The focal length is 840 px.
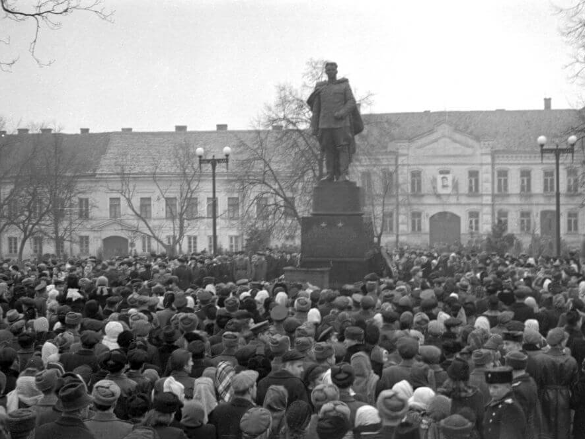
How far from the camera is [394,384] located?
7295 millimetres

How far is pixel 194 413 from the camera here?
6345 millimetres

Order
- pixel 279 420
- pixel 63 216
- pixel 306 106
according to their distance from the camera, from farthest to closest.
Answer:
1. pixel 63 216
2. pixel 306 106
3. pixel 279 420

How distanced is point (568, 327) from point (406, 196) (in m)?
57.4

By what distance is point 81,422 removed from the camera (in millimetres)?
5932

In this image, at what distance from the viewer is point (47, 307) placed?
13237mm

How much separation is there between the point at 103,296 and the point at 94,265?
12.0 m

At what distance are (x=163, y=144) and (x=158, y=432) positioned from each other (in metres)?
64.9

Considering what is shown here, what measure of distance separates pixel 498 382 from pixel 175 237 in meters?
56.6

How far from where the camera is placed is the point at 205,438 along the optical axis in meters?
6.36

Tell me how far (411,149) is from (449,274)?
42175mm

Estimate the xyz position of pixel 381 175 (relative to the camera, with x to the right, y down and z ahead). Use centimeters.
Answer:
(628, -309, 5933)

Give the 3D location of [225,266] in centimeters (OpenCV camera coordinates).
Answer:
(-211, 147, 2670)

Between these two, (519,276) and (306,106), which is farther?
(306,106)

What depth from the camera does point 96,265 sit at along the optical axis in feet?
84.4

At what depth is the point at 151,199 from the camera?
224 feet

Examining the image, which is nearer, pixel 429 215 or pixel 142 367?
pixel 142 367

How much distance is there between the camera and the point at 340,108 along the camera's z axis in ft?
60.4

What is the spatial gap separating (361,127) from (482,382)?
475 inches

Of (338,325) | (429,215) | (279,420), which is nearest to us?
(279,420)

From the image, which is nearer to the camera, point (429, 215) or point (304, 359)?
point (304, 359)

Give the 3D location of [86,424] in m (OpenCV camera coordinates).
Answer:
(-1.49, 1.48, 6.12)

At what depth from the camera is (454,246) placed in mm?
55181
